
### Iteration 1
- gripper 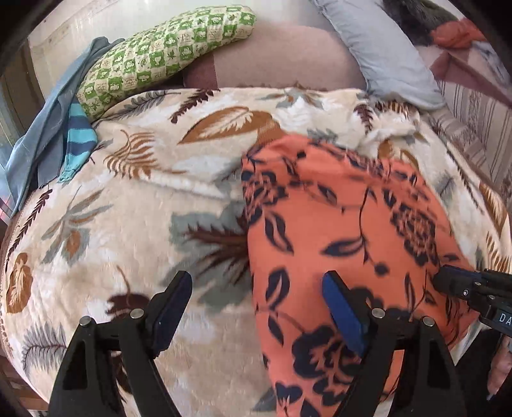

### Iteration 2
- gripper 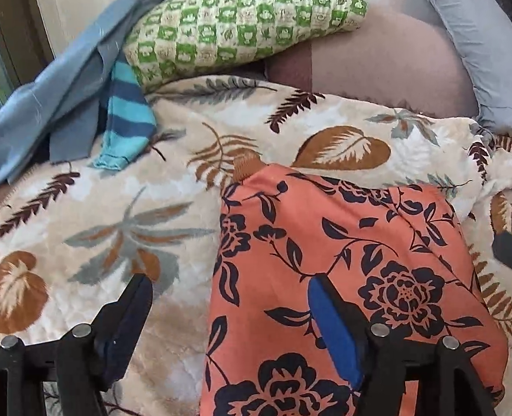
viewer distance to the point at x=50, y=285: 22 centimetres
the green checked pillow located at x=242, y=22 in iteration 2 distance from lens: 41 centimetres
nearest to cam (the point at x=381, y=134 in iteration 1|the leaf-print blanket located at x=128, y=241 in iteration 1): The leaf-print blanket located at x=128, y=241 in iteration 1
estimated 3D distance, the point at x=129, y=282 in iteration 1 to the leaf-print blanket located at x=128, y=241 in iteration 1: 5 centimetres
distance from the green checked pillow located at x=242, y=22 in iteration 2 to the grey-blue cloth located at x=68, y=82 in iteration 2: 33 centimetres
